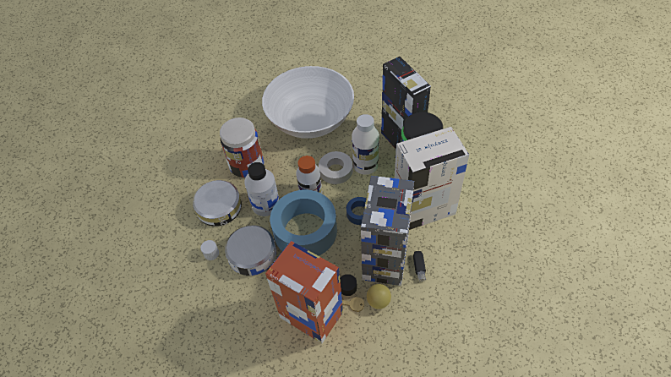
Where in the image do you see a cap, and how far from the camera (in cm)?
(348,285), 91.4 cm

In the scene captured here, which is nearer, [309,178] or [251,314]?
[251,314]

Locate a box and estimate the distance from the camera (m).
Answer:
[433, 174], 0.878 m

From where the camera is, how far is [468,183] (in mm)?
1046

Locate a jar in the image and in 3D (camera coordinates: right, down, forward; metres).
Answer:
(240,145), at (-0.170, -0.076, 1.003)

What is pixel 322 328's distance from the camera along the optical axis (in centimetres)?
84.2

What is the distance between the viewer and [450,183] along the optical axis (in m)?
0.919

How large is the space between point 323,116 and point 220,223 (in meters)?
0.319

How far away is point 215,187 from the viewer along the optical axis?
1.027 m

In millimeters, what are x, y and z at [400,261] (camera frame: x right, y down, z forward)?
(100, 113, 863)

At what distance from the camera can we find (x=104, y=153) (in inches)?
44.70

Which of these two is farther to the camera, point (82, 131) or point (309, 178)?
point (82, 131)

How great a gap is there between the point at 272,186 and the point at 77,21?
79.3 centimetres

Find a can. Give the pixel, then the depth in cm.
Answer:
(217, 203), 100.5 cm

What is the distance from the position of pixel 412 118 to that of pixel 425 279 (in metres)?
0.272

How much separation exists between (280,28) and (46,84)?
0.547 meters

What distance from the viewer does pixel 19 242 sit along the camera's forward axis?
3.346 feet

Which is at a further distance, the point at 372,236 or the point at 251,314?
the point at 251,314

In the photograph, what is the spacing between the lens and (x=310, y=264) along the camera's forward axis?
2.575 feet

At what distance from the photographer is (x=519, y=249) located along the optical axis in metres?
0.959

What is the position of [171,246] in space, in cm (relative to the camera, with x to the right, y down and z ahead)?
(-29.2, 10.4, 99.8)
